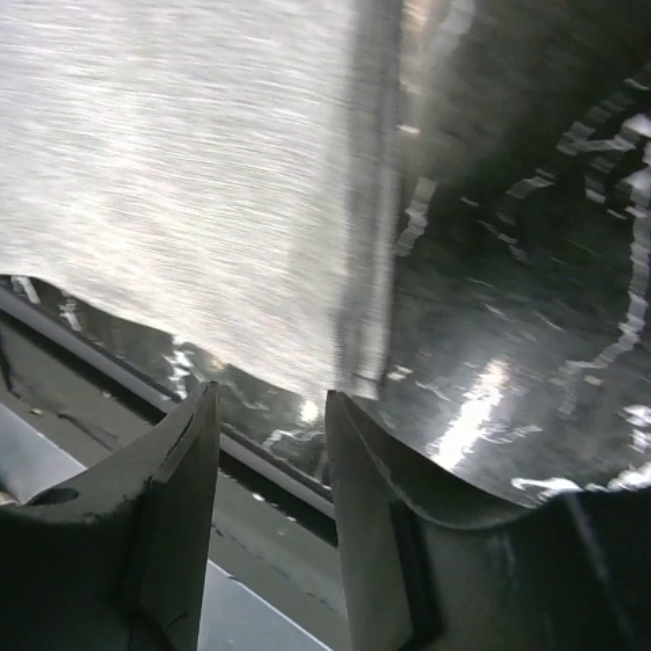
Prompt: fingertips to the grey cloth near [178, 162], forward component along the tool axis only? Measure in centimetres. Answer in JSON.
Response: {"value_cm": 7.4}

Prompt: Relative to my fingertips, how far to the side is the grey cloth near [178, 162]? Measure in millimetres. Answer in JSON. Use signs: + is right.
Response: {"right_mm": -30}

